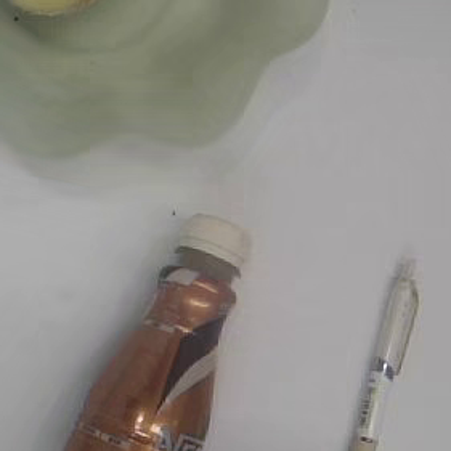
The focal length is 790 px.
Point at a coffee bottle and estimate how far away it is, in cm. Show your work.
Pixel: (142, 413)
Edges: (98, 376), (209, 422)
Apparent size = √((209 - 98)² + (422 - 376)²) = 120 px
Actual size ≈ 5.4 cm
Distance = focal length × actual size / apparent size = 790 × 5.4 / 120 = 35.5 cm
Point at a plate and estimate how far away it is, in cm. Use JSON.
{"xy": [161, 84], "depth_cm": 38.5}
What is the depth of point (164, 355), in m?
0.34
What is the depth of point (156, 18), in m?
0.39
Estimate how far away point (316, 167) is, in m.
0.40
